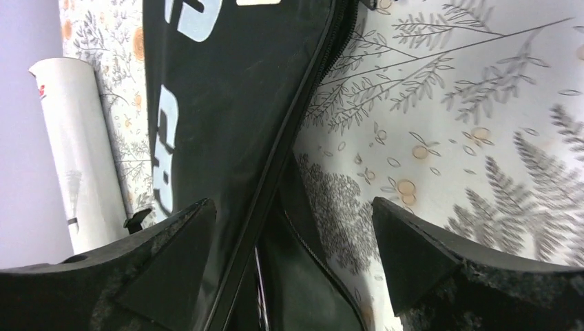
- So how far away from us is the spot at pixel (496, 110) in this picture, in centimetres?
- I'd estimate 16.0 centimetres.
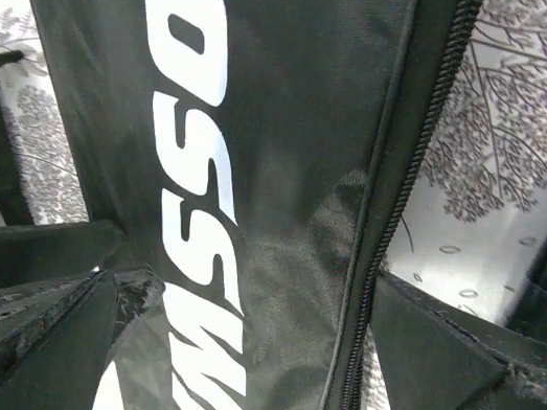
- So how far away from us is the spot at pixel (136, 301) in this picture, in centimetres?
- I'd estimate 16.7 centimetres.
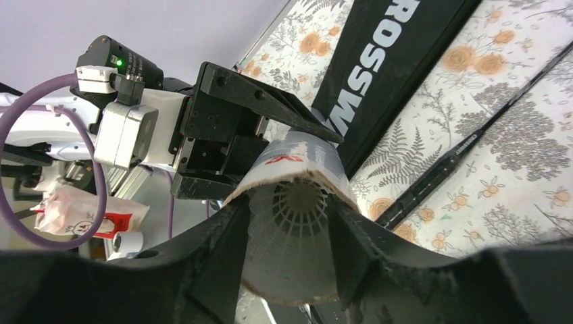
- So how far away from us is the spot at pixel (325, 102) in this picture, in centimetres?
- I'd estimate 51.5 centimetres.
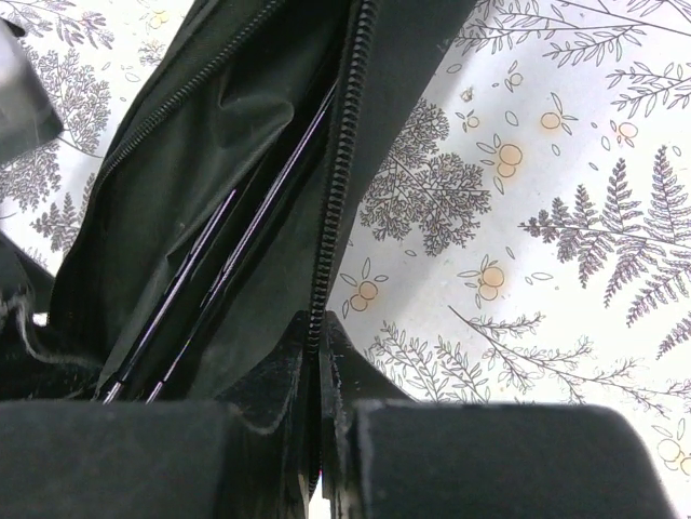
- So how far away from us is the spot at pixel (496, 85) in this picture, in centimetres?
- I'd estimate 23.5 centimetres.
